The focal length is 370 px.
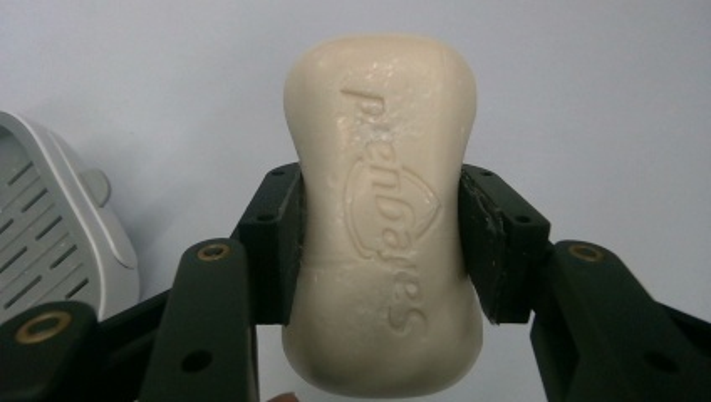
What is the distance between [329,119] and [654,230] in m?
0.219

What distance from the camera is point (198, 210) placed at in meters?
0.207

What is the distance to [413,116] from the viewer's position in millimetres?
80

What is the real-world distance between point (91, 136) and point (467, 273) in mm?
234

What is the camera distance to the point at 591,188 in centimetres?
21.1

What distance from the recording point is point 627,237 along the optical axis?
0.672ft

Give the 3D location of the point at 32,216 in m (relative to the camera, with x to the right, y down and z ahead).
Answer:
(-0.154, 0.007, 0.172)

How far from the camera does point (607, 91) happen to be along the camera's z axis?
22.5 centimetres

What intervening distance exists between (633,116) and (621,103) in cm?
1.1

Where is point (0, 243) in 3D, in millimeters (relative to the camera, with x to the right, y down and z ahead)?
(-171, 20, 175)

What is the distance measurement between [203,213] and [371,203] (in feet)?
0.512

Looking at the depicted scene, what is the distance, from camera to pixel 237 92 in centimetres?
22.5

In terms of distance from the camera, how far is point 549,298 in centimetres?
7.0

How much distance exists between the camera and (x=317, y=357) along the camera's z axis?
8.0 centimetres

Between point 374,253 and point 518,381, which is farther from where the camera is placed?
point 518,381

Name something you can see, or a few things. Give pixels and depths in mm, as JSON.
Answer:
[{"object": "grey slotted soap dish", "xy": [46, 240], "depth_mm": 169}]

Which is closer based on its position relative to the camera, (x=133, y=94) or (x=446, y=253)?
(x=446, y=253)

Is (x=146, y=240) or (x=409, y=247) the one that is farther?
(x=146, y=240)
